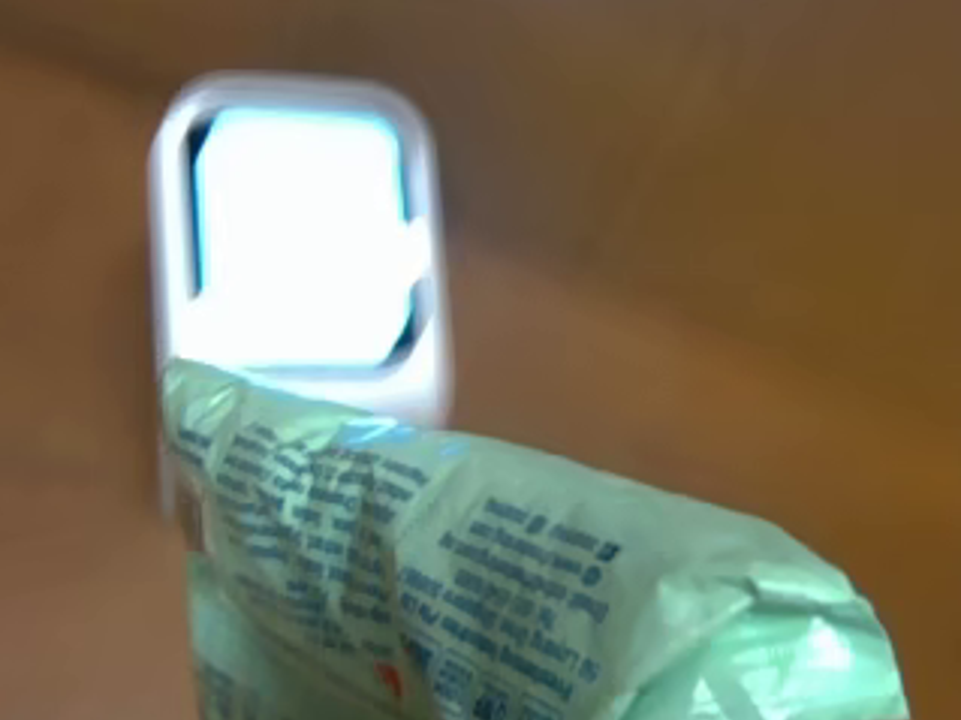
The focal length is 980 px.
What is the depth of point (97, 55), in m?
0.39
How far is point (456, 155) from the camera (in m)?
0.40
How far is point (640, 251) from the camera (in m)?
0.42
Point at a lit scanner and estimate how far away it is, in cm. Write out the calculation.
Location: (302, 242)
Edges: (151, 254), (440, 247)
Span in pixels = √((440 − 151)² + (254 − 247)²) = 289 px
Real span ≈ 9.3 cm
Depth = focal length × real span ÷ span in pixels = 980 × 9.3 ÷ 289 = 31.5 cm
